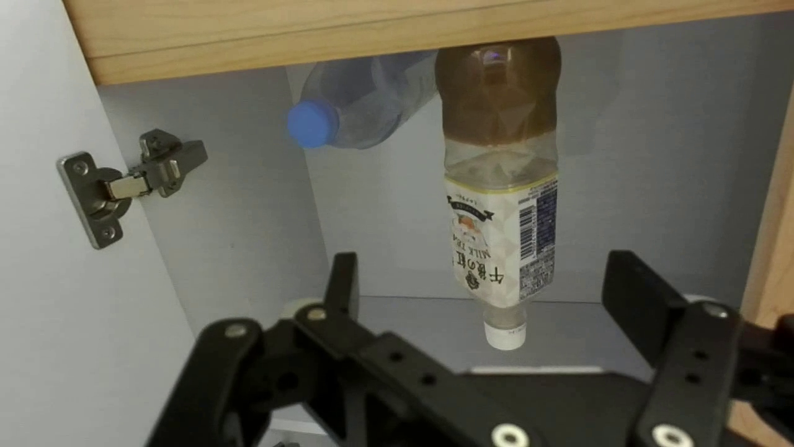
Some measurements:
Q: After mirroring the image horizontally, which of the two has the larger x coordinate, the smooth blue cap @ (312,120) or the bottle @ (497,78)?
A: the smooth blue cap
Q: In image pixel coordinates, with x growing rightward, does the smooth blue cap @ (312,120) have a larger x value than the bottle @ (497,78)?
A: no
